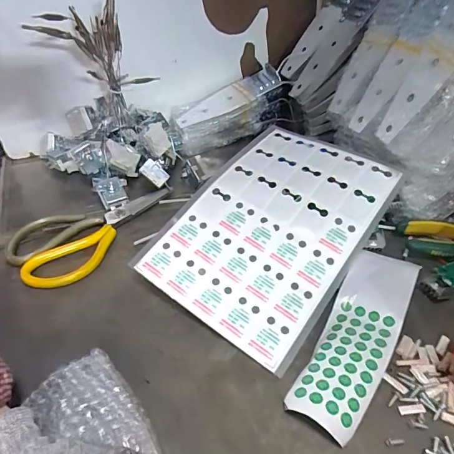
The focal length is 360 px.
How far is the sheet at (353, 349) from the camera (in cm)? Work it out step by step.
Opposite edges: (400, 259), (318, 425)
Physical size ≈ 16.7 cm
Size in the image = √((400 - 318)² + (425 - 259)²) = 185 px
Depth = focal length × physical size / size in the image = 360 × 16.7 / 185 = 32.5 cm
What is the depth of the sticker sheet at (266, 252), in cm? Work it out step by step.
Opposite edges: (333, 144), (211, 328)
Physical size ≈ 23.5 cm
Size in the image = √((333 - 211)² + (328 - 144)²) = 221 px
Depth = focal length × physical size / size in the image = 360 × 23.5 / 221 = 38.3 cm
